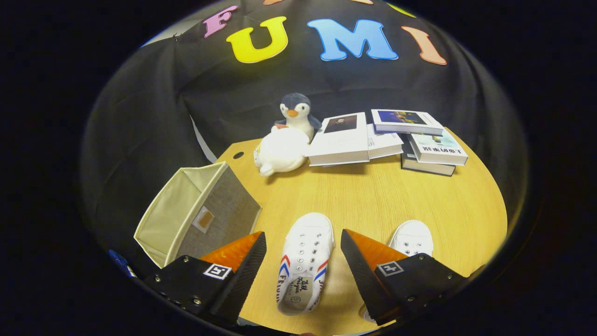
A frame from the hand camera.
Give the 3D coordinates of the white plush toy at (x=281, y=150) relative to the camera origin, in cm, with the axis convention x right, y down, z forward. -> (-6.0, -7.3, 41.6)
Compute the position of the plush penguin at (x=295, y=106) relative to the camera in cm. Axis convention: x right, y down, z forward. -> (-2.3, -24.5, 44.3)
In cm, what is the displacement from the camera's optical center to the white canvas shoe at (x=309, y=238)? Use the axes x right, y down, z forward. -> (1.2, 11.9, 22.6)
